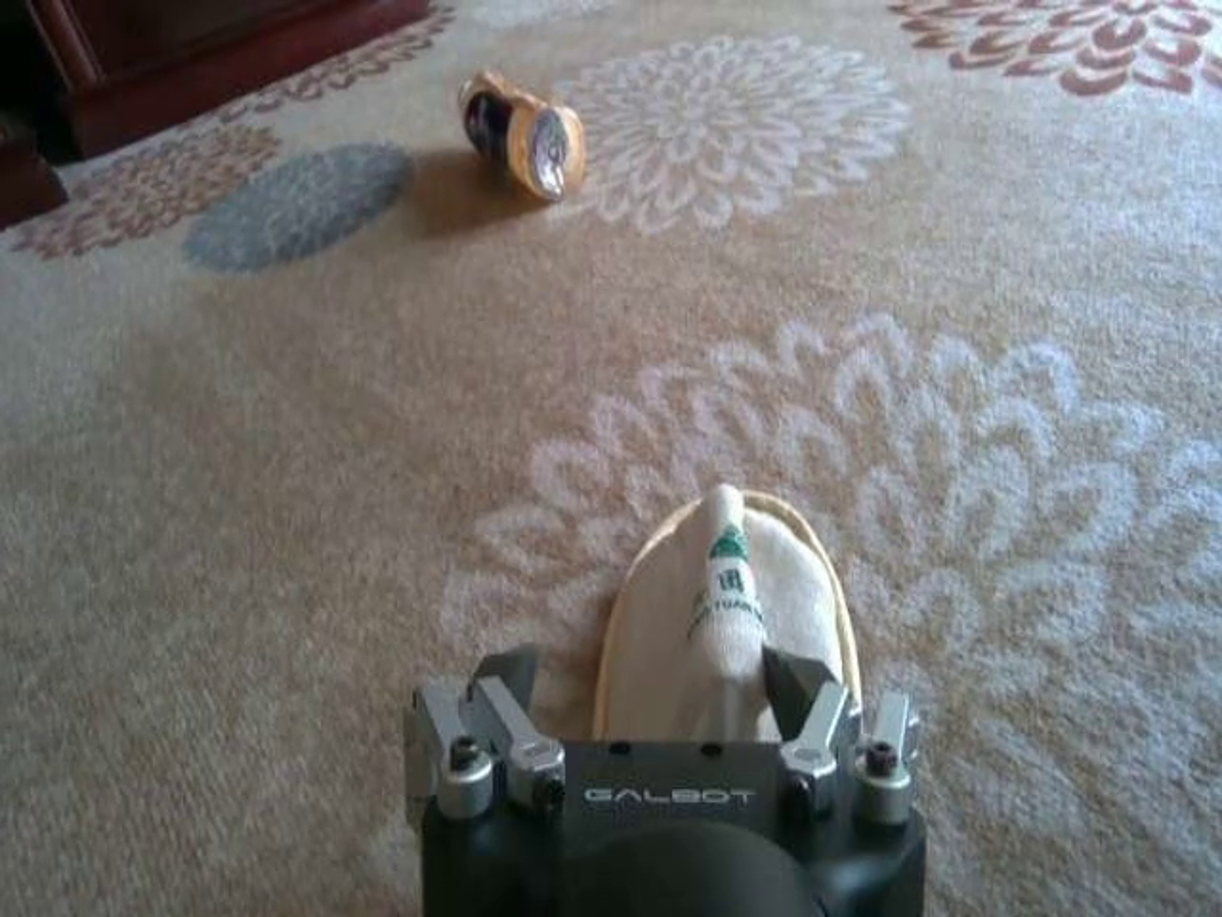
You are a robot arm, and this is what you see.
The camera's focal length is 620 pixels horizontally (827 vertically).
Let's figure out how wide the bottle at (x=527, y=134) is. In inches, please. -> approx. 2.7 inches
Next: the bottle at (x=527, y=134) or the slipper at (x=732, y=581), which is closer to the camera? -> the slipper
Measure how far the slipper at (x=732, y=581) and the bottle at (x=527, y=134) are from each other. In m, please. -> approx. 0.438 metres
